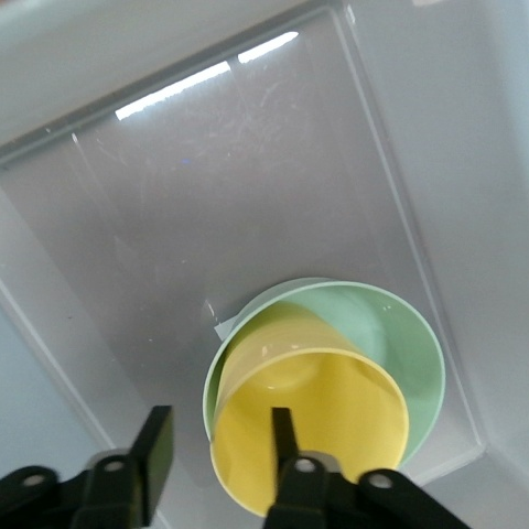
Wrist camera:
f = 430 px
Operator: How far does the yellow cup sit to either side of the jaws? Report lengths in centimeters. A rough figure will do. Tell me briefly.
Robot: The TCP must translate sideways to align with the yellow cup, by 2 cm right.
Operator: Suppose you drive the end effector forward by 3 cm. Would you still come up short of the yellow cup? True or false?
Robot: true
